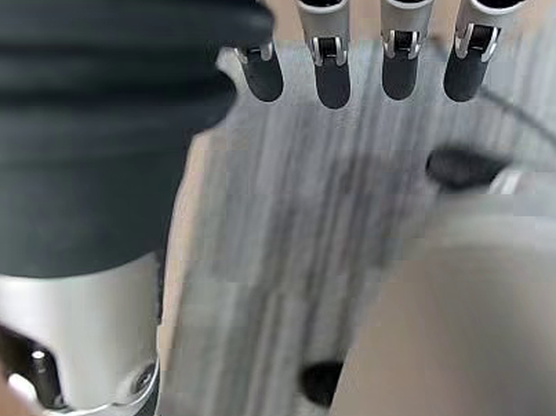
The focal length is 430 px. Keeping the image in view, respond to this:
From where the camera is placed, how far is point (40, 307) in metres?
0.062

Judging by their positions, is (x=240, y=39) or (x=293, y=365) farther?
(x=293, y=365)

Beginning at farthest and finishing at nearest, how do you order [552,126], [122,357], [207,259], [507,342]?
[207,259] → [552,126] → [507,342] → [122,357]

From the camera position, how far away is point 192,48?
0.056 metres

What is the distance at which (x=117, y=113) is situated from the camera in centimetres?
5.0

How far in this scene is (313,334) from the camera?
0.619 m

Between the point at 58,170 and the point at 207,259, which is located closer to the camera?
the point at 58,170

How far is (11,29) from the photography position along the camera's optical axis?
1.69 inches

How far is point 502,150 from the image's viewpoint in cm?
55.7

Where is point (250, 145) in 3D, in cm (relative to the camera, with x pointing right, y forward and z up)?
(-4.0, 64.0, 9.2)

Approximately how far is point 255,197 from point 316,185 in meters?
0.092

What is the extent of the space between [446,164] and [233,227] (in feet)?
1.030

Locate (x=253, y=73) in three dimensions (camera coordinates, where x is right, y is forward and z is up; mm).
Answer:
(-9, 164, 51)

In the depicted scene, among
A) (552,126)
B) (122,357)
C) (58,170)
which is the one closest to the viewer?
(58,170)

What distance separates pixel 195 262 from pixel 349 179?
0.852ft

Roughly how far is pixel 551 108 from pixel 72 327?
635mm

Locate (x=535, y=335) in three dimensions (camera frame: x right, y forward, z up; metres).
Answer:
(0.103, 0.168, -0.051)

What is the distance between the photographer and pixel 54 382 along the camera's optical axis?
7.1cm

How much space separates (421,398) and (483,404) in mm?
26

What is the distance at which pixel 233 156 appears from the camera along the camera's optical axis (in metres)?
0.646

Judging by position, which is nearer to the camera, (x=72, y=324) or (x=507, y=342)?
(x=72, y=324)

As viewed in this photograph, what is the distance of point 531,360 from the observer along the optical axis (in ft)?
0.523

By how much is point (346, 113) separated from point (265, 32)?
0.550 m
